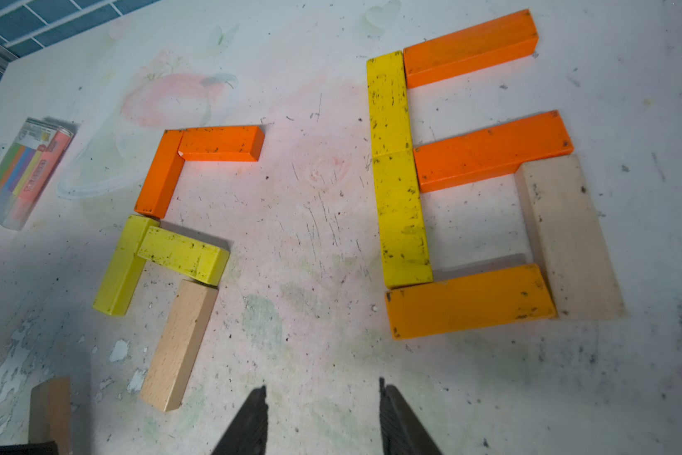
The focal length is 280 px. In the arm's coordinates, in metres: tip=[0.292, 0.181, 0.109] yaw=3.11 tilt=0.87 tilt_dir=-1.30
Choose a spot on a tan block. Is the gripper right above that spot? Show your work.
Tan block: pixel (179, 347)
Where the gripper would land: (368, 375)
Error right in the image ~ -0.146 m
Error up in the image ~ 0.015 m
Image right, in the arm's axes = (cos(yaw), sin(yaw)) = (cos(3.11), sin(3.11)) = (-1.000, 0.032)
Image up, in the arm's axes = (-sin(yaw), cos(yaw)) = (-0.032, -1.000)
Move = error right * image right + error up * image up = -0.146 * (-1.000, 0.032) + 0.015 * (-0.032, -1.000) = (0.146, -0.020) m
Goal = tip + move = (0.292, 0.181) + (0.146, -0.020) = (0.438, 0.161) m
Length of the move = sqrt(0.146**2 + (-0.020)**2) = 0.147 m
Lined up (within 0.02 m)? 0.147 >= 0.02, so no
